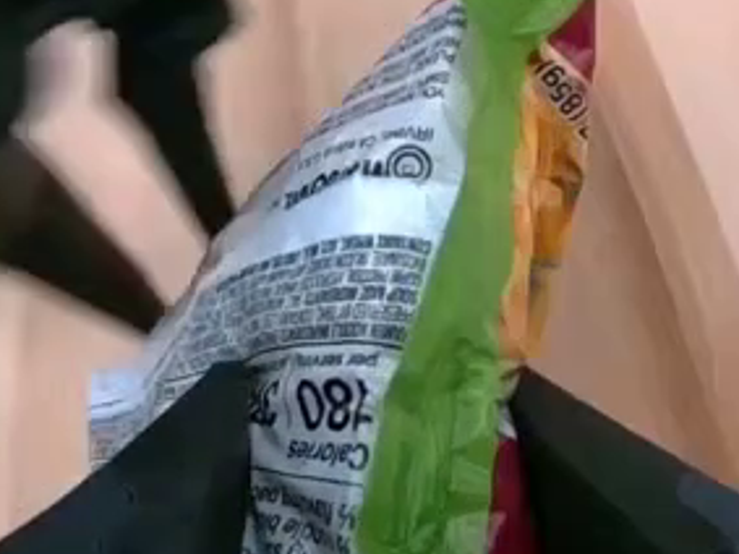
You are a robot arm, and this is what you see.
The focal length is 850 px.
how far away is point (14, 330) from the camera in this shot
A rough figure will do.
312 millimetres
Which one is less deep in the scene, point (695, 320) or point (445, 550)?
Point (445, 550)
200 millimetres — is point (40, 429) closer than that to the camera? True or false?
False
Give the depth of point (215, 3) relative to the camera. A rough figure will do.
156 millimetres
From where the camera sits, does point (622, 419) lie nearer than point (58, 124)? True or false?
True
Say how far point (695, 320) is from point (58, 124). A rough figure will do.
265 millimetres
